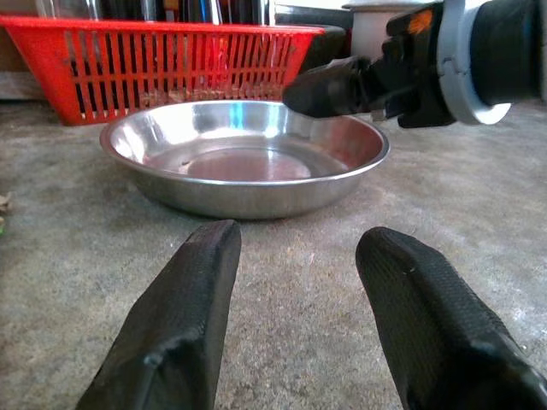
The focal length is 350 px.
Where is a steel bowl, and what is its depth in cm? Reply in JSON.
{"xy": [240, 160], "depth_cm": 24.7}
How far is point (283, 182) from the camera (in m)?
0.148
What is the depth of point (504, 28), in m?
0.137
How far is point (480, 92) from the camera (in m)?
0.152
